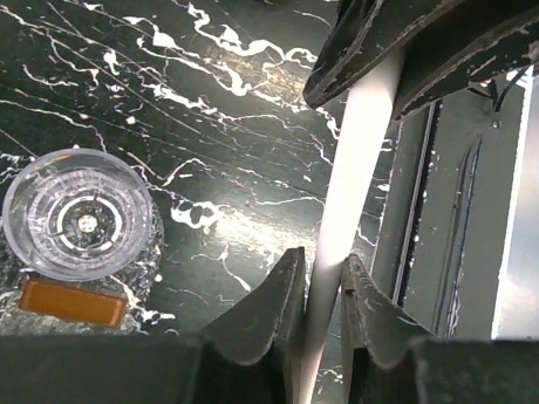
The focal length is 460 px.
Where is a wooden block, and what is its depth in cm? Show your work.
Location: (66, 302)
Edges: (69, 320), (76, 288)
Size in pixels = √((76 - 69)² + (320 - 288)²) = 33 px
Real size ≈ 2.0 cm
Distance from the camera = focal length × real size / size in pixels = 460 × 2.0 / 33 = 27.9 cm
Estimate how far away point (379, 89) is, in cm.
14.2
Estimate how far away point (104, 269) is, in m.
0.292
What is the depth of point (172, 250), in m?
0.391
